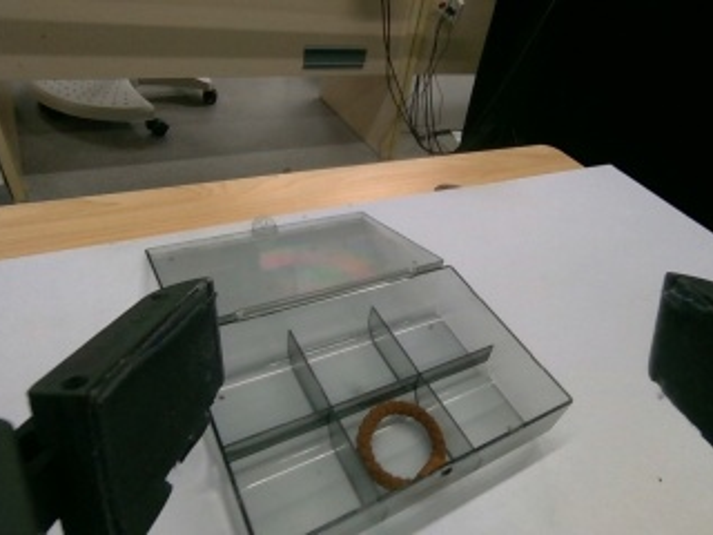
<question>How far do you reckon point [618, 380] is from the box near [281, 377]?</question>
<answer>0.239 meters</answer>
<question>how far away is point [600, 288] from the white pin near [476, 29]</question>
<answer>There isn't a white pin in this view.</answer>
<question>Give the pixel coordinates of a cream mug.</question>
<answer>This image doesn't seem to have a cream mug in it.</answer>
